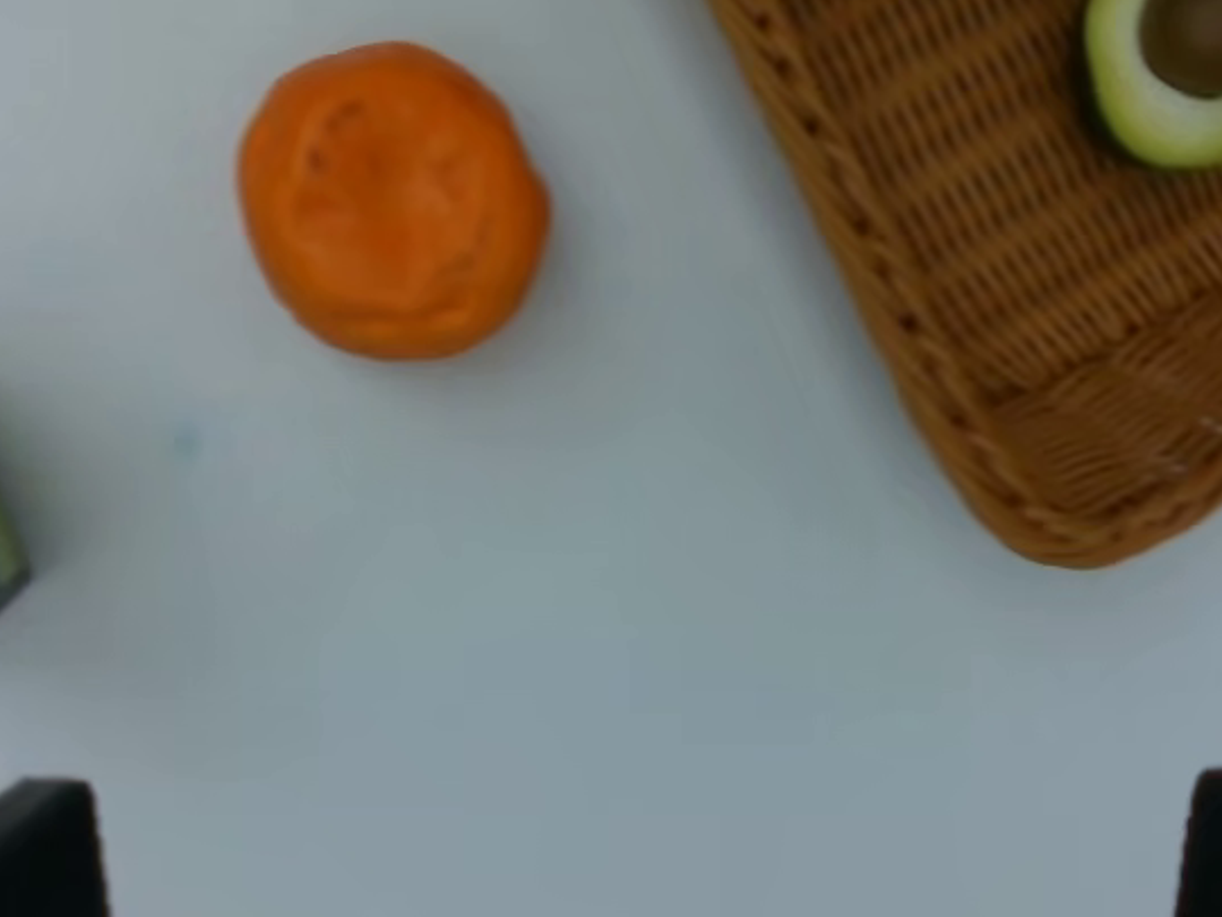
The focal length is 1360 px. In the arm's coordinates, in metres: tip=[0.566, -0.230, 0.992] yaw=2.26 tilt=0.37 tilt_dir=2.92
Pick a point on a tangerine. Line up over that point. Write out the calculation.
Tangerine: at (394, 198)
Where the gripper would land: (341, 468)
Gap right in the image ~ 0.009 m
Gap up in the image ~ 0.065 m
Image right, in the arm's axes = (cos(yaw), sin(yaw)) = (cos(2.26), sin(2.26)) = (-0.636, 0.772)
Image up, in the arm's axes = (-sin(yaw), cos(yaw)) = (-0.772, -0.636)
Move = gap right * image right + gap up * image up = 0.009 * (-0.636, 0.772) + 0.065 * (-0.772, -0.636) = (-0.056, -0.034) m
New position = tip + move = (0.566, -0.230) + (-0.056, -0.034) = (0.510, -0.264) m
Length of the move = sqrt((-0.056)**2 + (-0.034)**2) = 0.066 m
Already lined up (within 0.02 m)? 0.066 >= 0.02, so no
